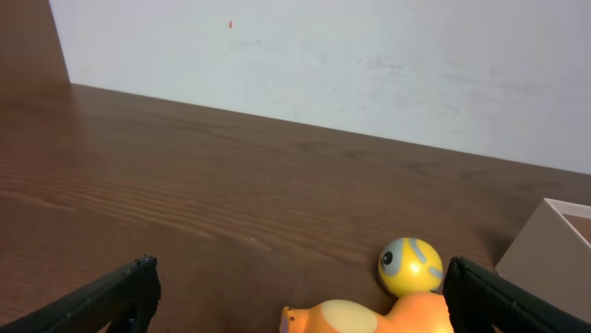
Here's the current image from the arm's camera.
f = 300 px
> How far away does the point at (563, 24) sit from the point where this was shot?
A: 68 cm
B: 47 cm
B
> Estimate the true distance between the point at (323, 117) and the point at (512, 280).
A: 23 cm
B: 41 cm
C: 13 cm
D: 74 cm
B
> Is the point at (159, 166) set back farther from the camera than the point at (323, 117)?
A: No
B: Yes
A
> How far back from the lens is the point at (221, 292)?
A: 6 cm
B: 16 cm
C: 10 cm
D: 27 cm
D
